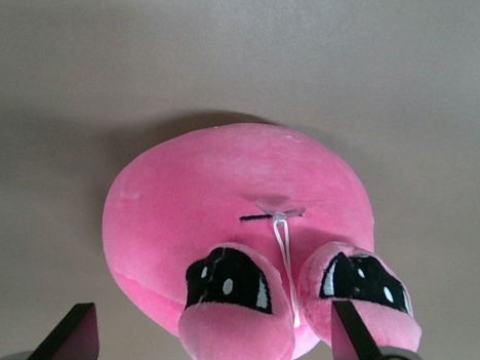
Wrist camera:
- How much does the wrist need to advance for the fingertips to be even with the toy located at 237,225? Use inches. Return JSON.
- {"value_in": 1.7}
